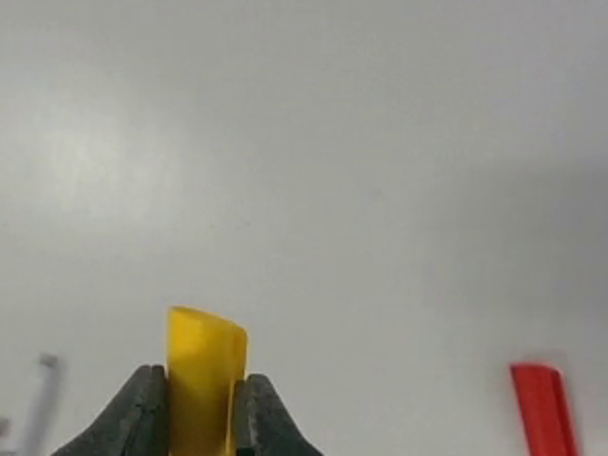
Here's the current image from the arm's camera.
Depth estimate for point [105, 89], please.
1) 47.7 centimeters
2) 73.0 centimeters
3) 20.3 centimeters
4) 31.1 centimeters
4)

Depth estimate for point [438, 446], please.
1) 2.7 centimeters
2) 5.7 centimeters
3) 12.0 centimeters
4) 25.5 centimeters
4)

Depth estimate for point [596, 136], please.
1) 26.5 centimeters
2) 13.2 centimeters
1)

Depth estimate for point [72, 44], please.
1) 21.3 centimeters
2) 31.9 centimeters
2)

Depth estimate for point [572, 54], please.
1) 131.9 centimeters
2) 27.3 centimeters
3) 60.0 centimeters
2)

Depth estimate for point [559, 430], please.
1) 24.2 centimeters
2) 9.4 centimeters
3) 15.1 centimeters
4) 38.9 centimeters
1)

